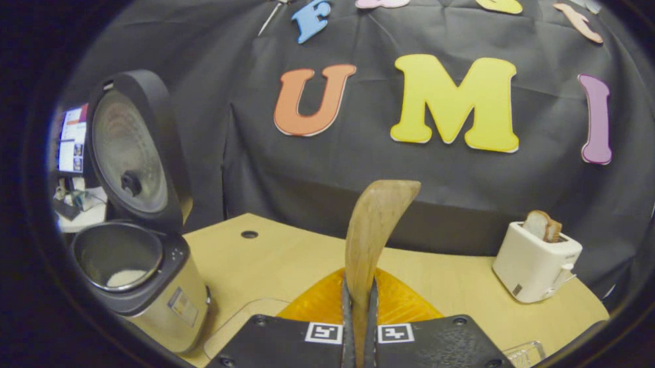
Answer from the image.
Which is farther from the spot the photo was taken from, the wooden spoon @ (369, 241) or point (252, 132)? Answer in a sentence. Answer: Between point (252, 132) and the wooden spoon @ (369, 241), the one that lies farther from the camera is point (252, 132).
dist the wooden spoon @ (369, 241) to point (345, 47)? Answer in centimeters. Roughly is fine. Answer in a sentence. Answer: The direct distance between the wooden spoon @ (369, 241) and point (345, 47) works out to 85 cm.
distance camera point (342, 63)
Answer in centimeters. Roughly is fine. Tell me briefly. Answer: Point (342, 63) is at a depth of 68 cm.
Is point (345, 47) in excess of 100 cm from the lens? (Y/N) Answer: N
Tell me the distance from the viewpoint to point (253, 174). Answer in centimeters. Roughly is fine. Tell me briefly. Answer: In camera coordinates, point (253, 174) has a depth of 93 cm.
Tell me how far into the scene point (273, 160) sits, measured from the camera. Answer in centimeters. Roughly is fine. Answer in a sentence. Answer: In this image, the depth of point (273, 160) is roughly 83 cm.
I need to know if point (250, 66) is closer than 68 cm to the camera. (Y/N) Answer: N
